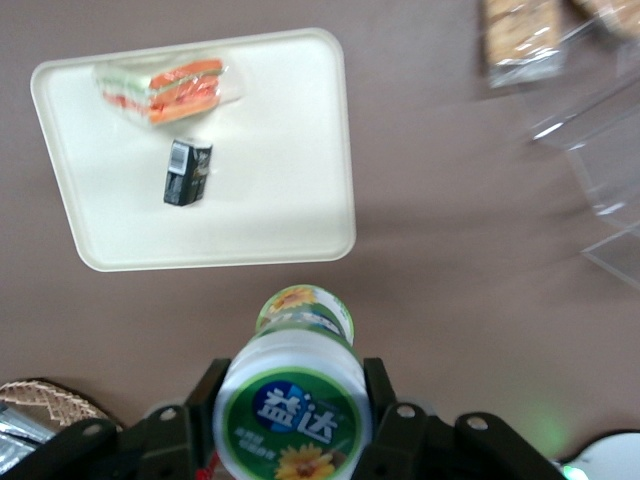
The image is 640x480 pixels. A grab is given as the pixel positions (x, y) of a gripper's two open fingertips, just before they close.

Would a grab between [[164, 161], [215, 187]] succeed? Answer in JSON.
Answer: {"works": true}

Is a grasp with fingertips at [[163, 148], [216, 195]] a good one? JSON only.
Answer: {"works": true}

